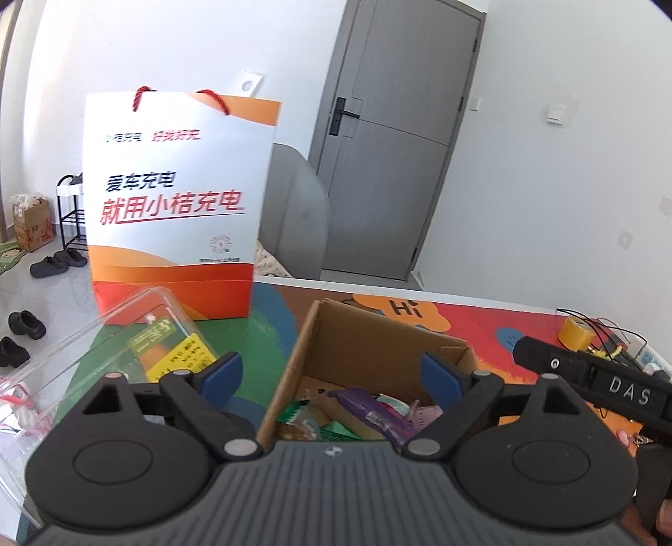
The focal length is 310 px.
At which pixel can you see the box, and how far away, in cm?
(380, 349), 28.7 cm

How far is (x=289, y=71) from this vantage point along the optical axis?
4.698 ft

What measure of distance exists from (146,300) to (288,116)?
1651 mm

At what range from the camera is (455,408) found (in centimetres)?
7.5

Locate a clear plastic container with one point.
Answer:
(126, 349)

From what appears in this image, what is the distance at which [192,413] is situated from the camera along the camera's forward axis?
0.071 m

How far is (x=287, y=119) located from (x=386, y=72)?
0.639 m

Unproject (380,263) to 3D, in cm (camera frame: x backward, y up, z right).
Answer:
(-214.7, 12.5, 33.0)

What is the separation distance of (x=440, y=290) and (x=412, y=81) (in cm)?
127.6

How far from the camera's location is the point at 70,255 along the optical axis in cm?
149.8

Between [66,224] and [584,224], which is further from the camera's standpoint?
[66,224]

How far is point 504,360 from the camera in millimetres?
431

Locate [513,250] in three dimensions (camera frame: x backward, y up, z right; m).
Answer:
(-1.215, 0.136, 0.797)

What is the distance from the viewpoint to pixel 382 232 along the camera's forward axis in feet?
6.643

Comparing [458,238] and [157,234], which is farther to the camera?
[458,238]

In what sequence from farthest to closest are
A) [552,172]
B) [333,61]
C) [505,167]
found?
[333,61] > [505,167] > [552,172]

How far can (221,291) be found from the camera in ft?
1.178

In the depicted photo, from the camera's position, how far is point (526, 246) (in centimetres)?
112.8

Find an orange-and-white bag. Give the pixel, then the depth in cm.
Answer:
(181, 210), 28.6 cm

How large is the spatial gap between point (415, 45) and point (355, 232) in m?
1.274
